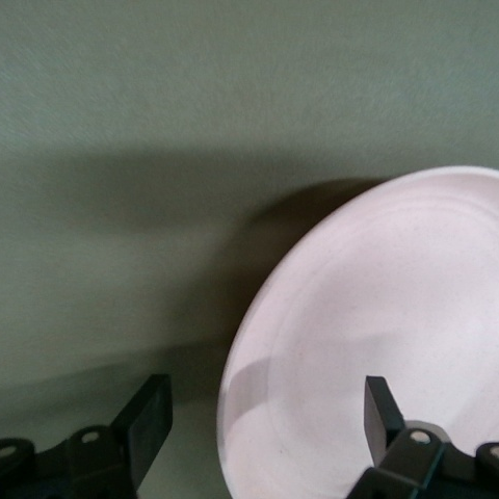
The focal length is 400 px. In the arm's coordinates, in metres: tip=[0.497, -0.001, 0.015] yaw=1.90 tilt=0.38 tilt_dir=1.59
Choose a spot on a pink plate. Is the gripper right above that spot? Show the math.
Pink plate: at (442, 285)
Going straight down, the gripper lands at: (256, 388)
Offset right in the image: about 0.104 m
Offset up in the image: about 0.034 m
Image right, in the arm's axes = (cos(yaw), sin(yaw)) = (cos(1.90), sin(1.90)) = (-0.323, 0.946)
Image up, in the arm's axes = (-sin(yaw), cos(yaw)) = (-0.946, -0.323)
Move = offset right * image right + offset up * image up = 0.104 * (-0.323, 0.946) + 0.034 * (-0.946, -0.323) = (-0.066, 0.087) m
New position = tip + move = (0.497, -0.001) + (-0.066, 0.087) = (0.431, 0.086) m
Distance to move = sqrt((-0.066)^2 + 0.087^2) = 0.109 m
Lined up (within 0.02 m)? 0.109 >= 0.02, so no
